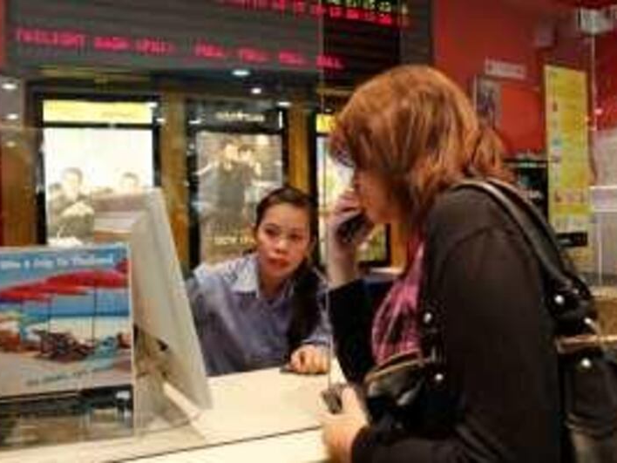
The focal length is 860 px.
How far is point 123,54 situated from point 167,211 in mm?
2451

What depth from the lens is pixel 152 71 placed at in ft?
12.2

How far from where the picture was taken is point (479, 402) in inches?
34.4

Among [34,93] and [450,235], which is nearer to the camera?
[450,235]

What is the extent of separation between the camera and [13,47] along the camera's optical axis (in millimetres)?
3339

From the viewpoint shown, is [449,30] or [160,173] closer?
[160,173]

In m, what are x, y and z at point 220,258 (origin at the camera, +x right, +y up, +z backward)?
(-0.40, -0.12, -3.92)

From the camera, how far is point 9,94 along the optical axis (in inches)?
134

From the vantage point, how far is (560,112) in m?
3.58

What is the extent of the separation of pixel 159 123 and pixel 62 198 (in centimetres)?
73

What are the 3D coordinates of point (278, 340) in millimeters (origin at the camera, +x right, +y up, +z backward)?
(-87, -315, -2489)

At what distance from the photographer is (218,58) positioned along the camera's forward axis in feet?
12.7

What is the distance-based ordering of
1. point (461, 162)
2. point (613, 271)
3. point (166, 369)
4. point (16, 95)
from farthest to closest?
point (16, 95) > point (613, 271) > point (166, 369) > point (461, 162)

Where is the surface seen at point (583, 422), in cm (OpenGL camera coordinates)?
(28, -20, -89)

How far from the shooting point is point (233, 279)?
2649 millimetres

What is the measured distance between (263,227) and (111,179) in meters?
1.42

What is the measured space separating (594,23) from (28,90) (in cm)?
258

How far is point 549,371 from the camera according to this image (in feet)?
2.87

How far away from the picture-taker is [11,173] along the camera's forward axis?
3.42m

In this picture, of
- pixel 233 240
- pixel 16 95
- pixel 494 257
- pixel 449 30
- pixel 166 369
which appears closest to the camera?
pixel 494 257

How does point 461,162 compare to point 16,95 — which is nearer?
point 461,162

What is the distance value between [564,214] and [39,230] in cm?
200

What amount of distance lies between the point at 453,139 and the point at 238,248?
10.2 feet
